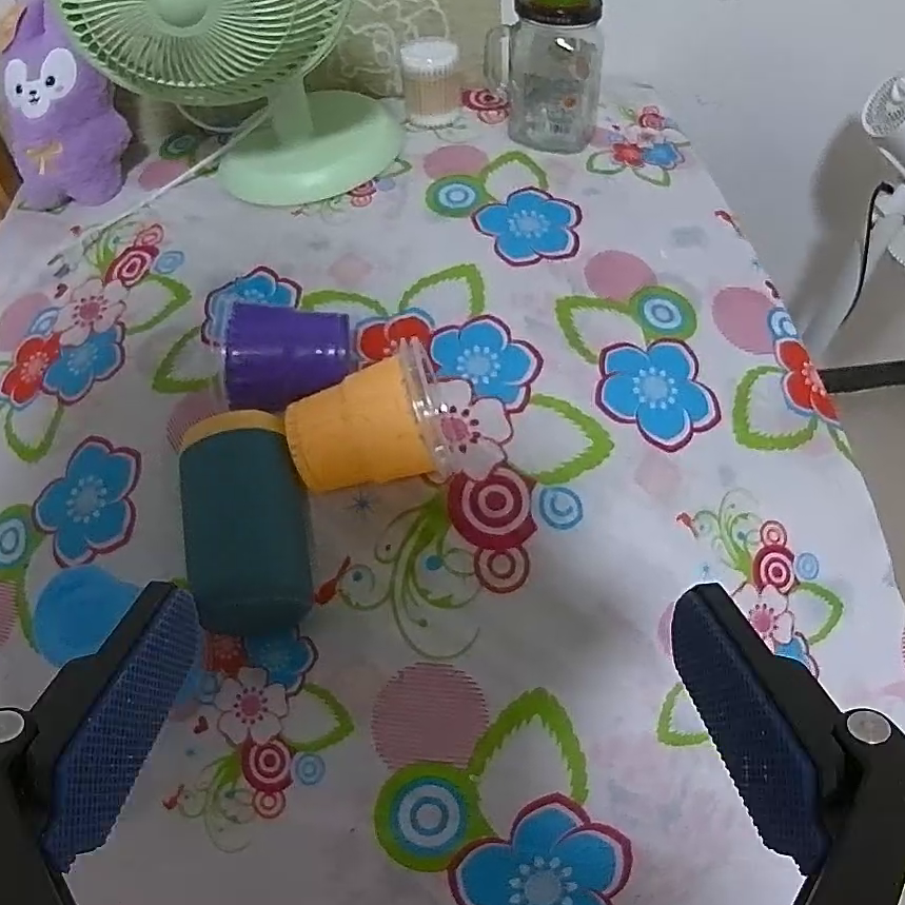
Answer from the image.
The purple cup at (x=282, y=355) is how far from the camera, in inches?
14.3 inches
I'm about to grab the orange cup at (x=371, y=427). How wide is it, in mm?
81 millimetres
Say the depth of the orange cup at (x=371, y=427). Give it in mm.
328 millimetres
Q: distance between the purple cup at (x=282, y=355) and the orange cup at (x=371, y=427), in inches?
3.0 inches
